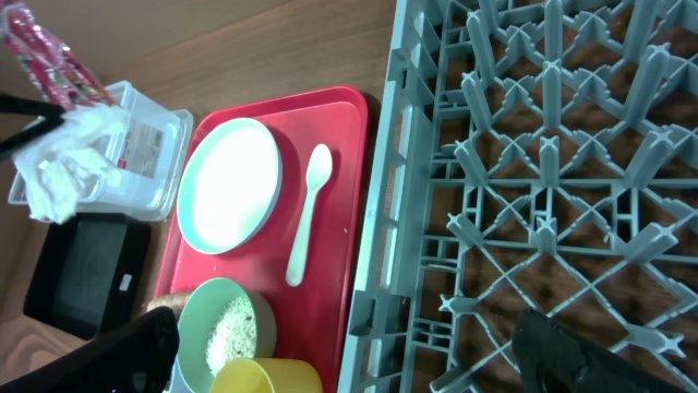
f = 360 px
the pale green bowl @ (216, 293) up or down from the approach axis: down
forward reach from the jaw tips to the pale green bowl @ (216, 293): 24.5 cm
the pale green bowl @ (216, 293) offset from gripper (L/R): 14.8 cm left
